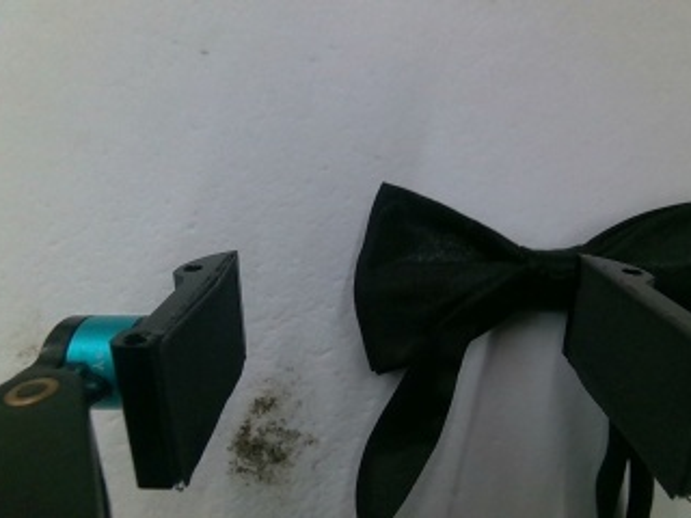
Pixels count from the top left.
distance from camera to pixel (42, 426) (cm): 6
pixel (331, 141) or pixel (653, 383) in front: pixel (653, 383)
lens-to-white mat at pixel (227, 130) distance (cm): 14
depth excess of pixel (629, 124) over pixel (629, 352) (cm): 5
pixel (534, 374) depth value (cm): 12
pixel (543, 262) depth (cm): 10
